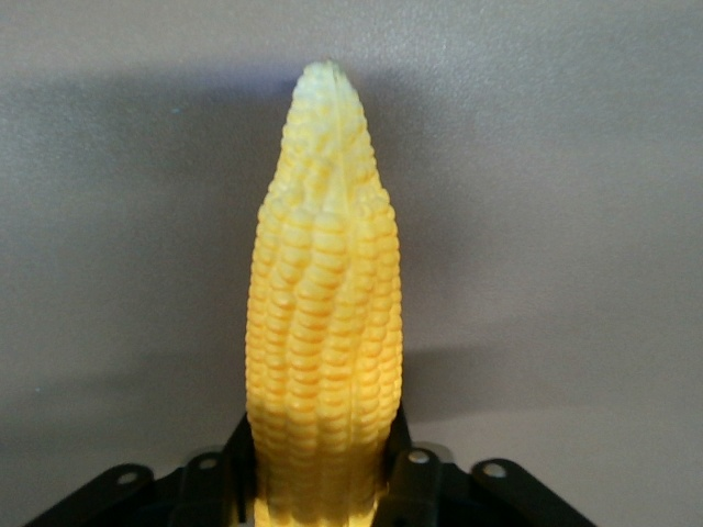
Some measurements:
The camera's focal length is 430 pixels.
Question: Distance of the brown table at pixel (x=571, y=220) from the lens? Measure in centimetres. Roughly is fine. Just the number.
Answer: 14

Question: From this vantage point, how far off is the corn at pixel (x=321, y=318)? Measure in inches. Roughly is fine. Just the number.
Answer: 4

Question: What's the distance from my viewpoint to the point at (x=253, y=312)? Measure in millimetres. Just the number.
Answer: 111

